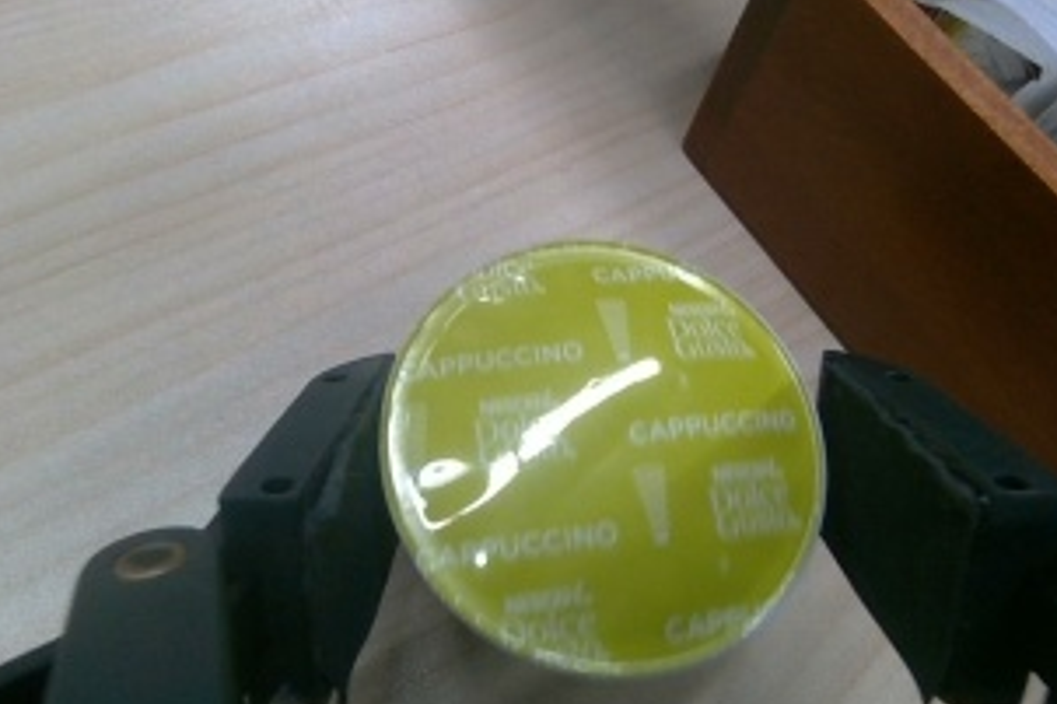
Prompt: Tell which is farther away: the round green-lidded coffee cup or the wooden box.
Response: The wooden box.

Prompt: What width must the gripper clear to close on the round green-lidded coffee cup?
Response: ~4.7 centimetres.

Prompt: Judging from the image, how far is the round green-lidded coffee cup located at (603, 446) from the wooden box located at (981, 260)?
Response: ~6.9 centimetres.

